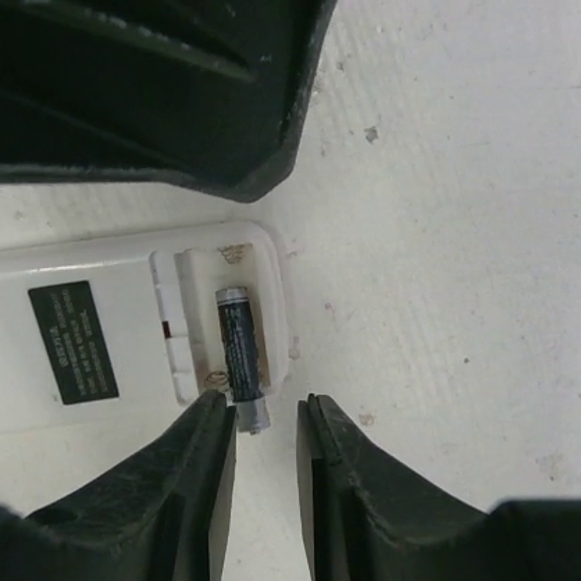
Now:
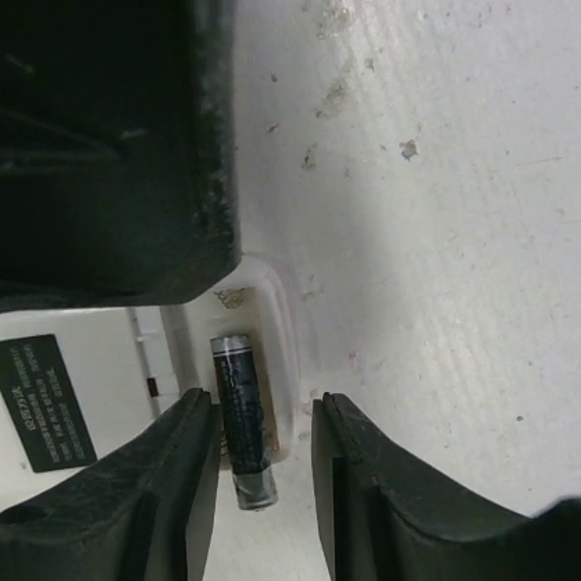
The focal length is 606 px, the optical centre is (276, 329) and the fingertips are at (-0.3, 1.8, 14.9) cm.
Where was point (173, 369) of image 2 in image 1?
[183, 313]
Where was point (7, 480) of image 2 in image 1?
[40, 412]
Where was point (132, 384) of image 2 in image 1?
[150, 326]
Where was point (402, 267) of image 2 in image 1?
[368, 231]
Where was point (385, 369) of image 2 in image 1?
[356, 317]
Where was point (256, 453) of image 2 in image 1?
[252, 384]
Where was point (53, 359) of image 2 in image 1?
[86, 302]
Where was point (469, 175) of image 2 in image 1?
[418, 155]
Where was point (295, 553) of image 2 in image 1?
[280, 488]
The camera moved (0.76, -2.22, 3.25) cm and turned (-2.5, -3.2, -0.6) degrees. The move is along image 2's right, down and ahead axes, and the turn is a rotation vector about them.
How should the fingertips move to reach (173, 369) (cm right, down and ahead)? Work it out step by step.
In image 1: (183, 313)
Lens distortion: small
Without the rotation = (183, 313) rotated by (2.5, 3.2, 0.6) degrees = (218, 286)
Shift in y = 286 - 369 = -83 px
Pixels from centre = 286 - 329 = -43 px
Depth = (focal length · move down - pixels from centre · move ahead) / shift = (606 · (-2.22) - (-43) · 3.25) / (-83) = (-1345.32 - (-139.75)) / (-83) = -1205.57 / (-83) = 14.5 cm
Right of the camera = (x - centre x) · depth / focal length = (173 - 276) · 14.5 / 606 = -2.5 cm
Down from the camera = (y - centre y) · depth / focal length = (369 - 329) · 14.5 / 606 = 1.0 cm
From the fingertips = (right, down, depth) - fingertips = (-2.5, 1.0, 14.5) - (-0.3, 1.8, 14.9) = (-2.2, -0.8, -0.4) cm
Is that point where the fingertips would close? maybe
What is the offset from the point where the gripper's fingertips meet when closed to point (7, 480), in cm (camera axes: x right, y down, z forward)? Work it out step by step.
In image 1: (40, 412)
Lens distortion: small
Without the rotation = (40, 412) rotated by (2.5, 3.2, 0.6) degrees = (79, 382)
Shift in y = 382 - 480 = -98 px
Pixels from centre = 382 - 329 = 53 px
Depth = (focal length · move down - pixels from centre · move ahead) / shift = (606 · (-2.22) - 53 · 3.25) / (-98) = (-1345.32 - 172.25) / (-98) = -1517.57 / (-98) = 15.5 cm
Right of the camera = (x - centre x) · depth / focal length = (7 - 276) · 15.5 / 606 = -6.9 cm
Down from the camera = (y - centre y) · depth / focal length = (480 - 329) · 15.5 / 606 = 3.9 cm
From the fingertips = (right, down, depth) - fingertips = (-6.9, 3.9, 15.5) - (-0.3, 1.8, 14.9) = (-6.6, 2.1, 0.6) cm
Is that point where the fingertips would close? no
